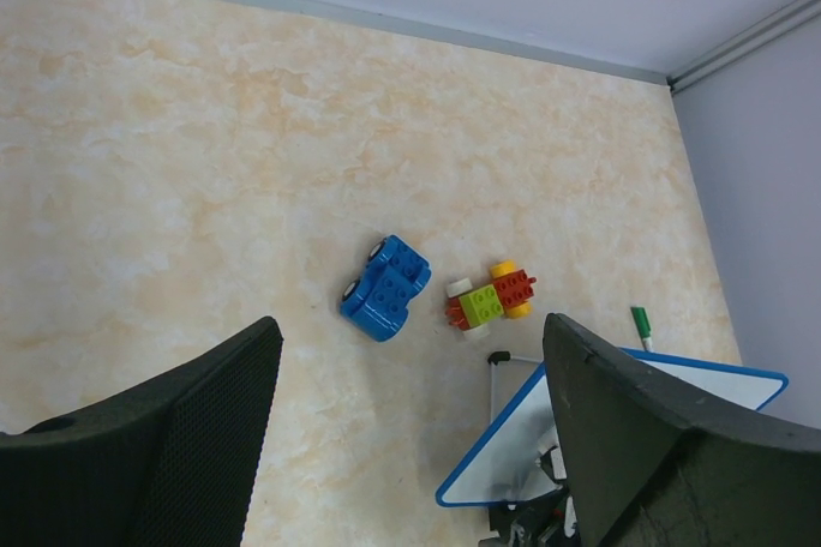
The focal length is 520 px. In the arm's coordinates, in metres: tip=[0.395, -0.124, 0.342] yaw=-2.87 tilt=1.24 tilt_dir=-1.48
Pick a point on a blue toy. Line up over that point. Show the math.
Blue toy: at (394, 277)
Spot straight below the gripper: (223, 395)
Error right in the image ≈ 0.132 m
Error up in the image ≈ 0.108 m
Image right, in the arm's axes = (cos(yaw), sin(yaw)) = (cos(-2.87), sin(-2.87)) = (-0.963, -0.268)
Image up, in the arm's axes = (-sin(yaw), cos(yaw)) = (0.268, -0.963)
Move = error right × image right + error up × image up = 0.132 × (-0.963, -0.268) + 0.108 × (0.268, -0.963) = (-0.098, -0.139) m
Target = tip + move = (0.395, -0.124) + (-0.098, -0.139) = (0.297, -0.263) m
Length of the move = √((-0.098)² + (-0.139)²) = 0.170 m
Lined up already (within 0.02 m)? 0.170 ≥ 0.02, so no
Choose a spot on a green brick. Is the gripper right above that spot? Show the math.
Green brick: at (483, 307)
Spot straight below the gripper: (223, 395)
Error right in the image ≈ 0.225 m
Error up in the image ≈ 0.088 m
Image right, in the arm's axes = (cos(yaw), sin(yaw)) = (cos(-2.87), sin(-2.87)) = (-0.963, -0.268)
Image up, in the arm's axes = (-sin(yaw), cos(yaw)) = (0.268, -0.963)
Move = error right × image right + error up × image up = 0.225 × (-0.963, -0.268) + 0.088 × (0.268, -0.963) = (-0.193, -0.145) m
Target = tip + move = (0.395, -0.124) + (-0.193, -0.145) = (0.202, -0.269) m
Length of the move = √((-0.193)² + (-0.145)²) = 0.241 m
Lined up (within 0.02 m)? 0.241 ≥ 0.02, so no
